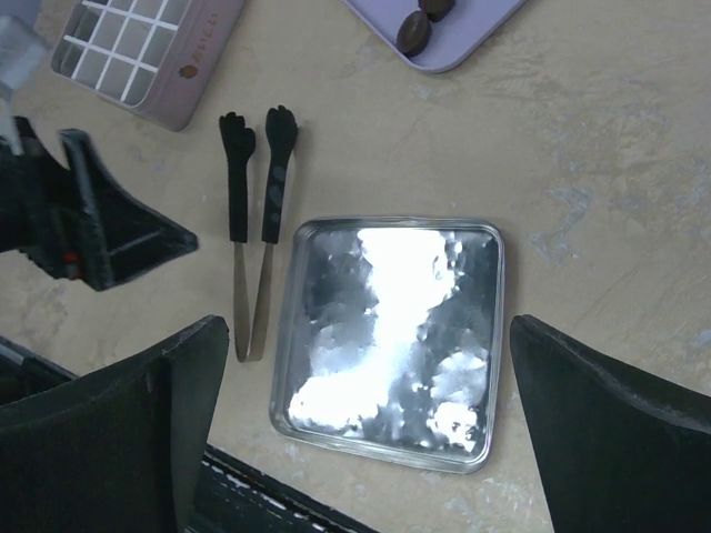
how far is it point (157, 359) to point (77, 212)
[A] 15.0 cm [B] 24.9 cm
B
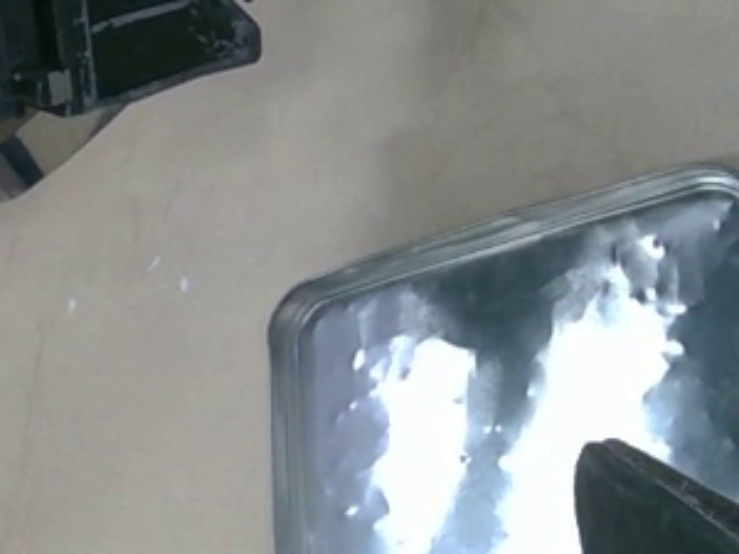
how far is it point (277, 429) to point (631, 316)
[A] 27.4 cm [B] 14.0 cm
B
